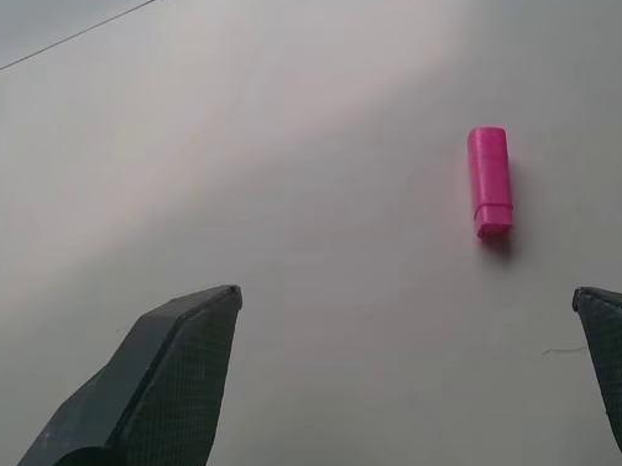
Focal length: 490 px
A grasp on the bright pink cap requires a jaw opening of about 0.4 in.
The camera is separated from the bright pink cap by 5.5 in.
